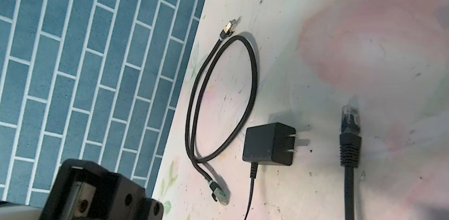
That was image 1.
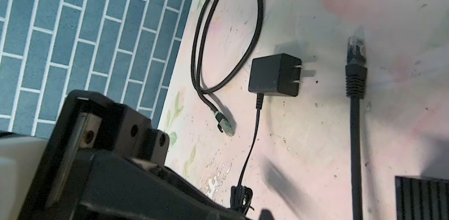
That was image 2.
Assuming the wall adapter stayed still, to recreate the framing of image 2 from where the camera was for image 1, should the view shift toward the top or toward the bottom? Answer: Toward the bottom
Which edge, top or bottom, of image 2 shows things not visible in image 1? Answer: Bottom
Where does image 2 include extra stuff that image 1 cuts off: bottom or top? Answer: Bottom
